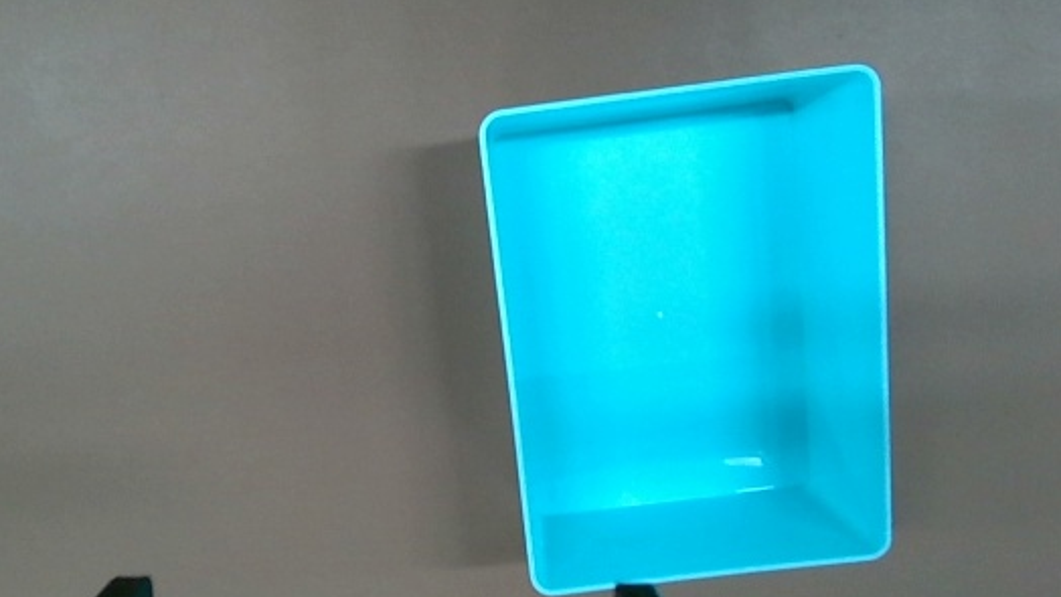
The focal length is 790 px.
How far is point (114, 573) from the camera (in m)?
0.64
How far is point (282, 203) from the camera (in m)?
0.59
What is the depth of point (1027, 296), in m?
0.58
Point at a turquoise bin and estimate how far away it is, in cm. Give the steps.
Position in the image: (687, 235)
Opposite edges: (505, 352), (886, 309)
Span in the image = √((886 - 505)² + (352 - 309)²) = 383 px
Actual span ≈ 25.7 cm
Distance = focal length × actual span / span in the image = 790 × 25.7 / 383 = 53.0 cm
